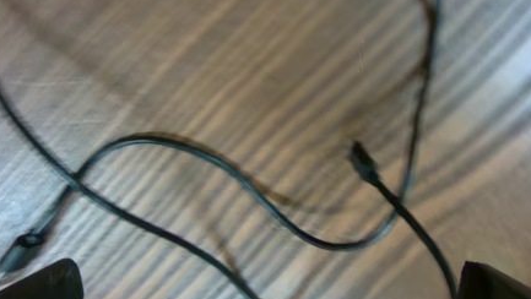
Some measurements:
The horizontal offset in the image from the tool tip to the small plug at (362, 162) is 4 centimeters right.
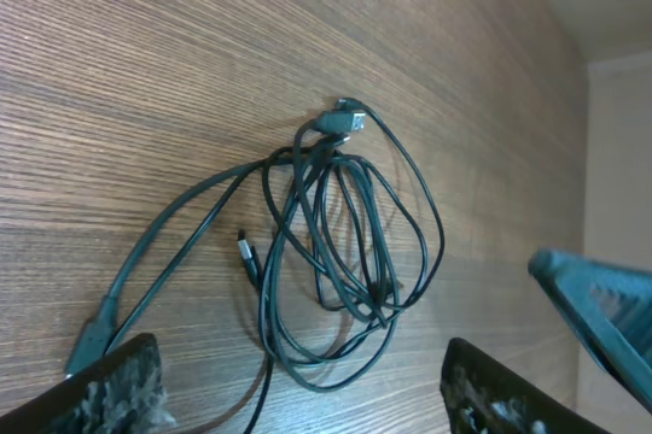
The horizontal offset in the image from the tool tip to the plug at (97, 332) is 9 centimeters left.
